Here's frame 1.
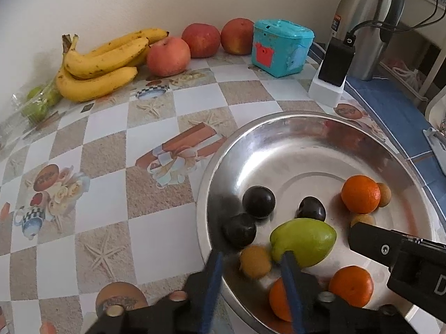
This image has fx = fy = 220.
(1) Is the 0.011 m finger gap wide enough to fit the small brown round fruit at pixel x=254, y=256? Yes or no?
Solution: no
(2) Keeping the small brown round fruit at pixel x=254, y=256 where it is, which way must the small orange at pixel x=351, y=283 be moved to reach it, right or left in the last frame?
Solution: left
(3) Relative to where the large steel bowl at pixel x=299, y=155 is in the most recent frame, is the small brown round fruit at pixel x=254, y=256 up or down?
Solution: down
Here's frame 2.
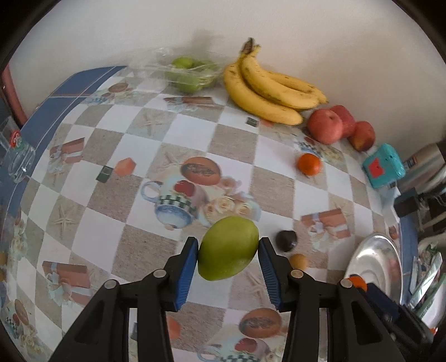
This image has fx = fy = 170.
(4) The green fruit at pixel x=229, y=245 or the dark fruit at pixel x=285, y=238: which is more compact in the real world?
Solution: the dark fruit
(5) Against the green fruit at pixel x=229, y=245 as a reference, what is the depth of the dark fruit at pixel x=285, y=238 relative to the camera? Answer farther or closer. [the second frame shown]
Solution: farther
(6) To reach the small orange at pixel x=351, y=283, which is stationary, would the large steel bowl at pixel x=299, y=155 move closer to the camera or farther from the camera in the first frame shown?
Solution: closer
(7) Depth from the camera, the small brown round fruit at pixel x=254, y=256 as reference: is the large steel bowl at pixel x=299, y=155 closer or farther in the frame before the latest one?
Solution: farther
